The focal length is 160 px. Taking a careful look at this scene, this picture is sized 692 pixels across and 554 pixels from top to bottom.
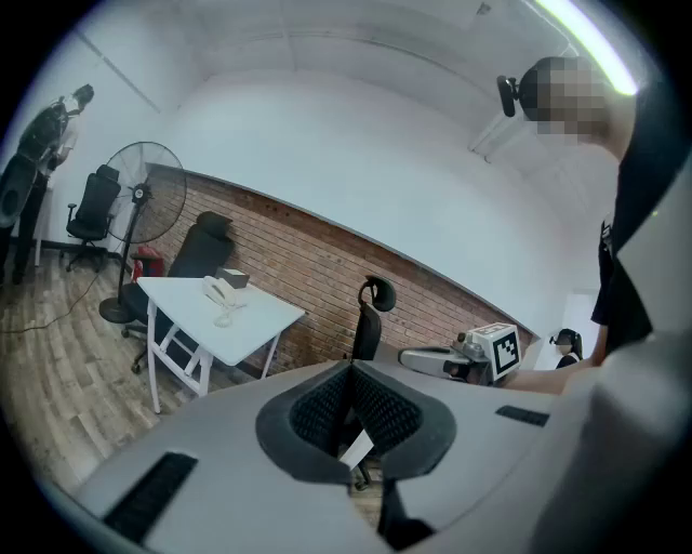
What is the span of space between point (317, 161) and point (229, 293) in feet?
3.592

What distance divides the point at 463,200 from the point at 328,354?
167.7cm

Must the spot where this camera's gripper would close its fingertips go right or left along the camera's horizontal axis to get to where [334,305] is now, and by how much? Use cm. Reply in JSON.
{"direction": "left", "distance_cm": 11.3}

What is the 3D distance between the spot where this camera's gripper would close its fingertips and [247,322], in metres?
0.689

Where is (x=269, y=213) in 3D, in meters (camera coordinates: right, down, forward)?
(-0.640, -0.527, 1.202)

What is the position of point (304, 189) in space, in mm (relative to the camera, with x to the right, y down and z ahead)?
(-320, -643, 1079)

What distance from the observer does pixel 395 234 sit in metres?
1.102

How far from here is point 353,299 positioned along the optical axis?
1.226 meters

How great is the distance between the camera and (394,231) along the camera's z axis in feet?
3.614

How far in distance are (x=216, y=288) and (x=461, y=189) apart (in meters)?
1.806

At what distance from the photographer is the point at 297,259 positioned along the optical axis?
1.210m

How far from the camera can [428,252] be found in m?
1.111

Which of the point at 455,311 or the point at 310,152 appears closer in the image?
the point at 310,152

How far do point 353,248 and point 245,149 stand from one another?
1.289 meters

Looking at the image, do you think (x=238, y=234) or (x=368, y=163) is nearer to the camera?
(x=368, y=163)

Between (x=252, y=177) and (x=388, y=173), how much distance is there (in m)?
1.064

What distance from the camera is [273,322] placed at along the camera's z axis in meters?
0.749

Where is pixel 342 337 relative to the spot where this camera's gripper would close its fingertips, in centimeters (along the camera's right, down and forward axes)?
(-5.7, 40.2, 111.3)

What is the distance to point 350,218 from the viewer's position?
109.2 centimetres

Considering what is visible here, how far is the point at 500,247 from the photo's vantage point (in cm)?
113.5

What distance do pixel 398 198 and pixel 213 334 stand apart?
1.301 metres

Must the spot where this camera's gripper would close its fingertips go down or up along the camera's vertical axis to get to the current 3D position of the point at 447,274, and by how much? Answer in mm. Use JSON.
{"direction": "up", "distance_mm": 84}

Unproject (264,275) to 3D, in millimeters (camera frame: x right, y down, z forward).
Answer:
(-661, -24, 1200)

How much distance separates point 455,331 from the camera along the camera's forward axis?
1.264 meters
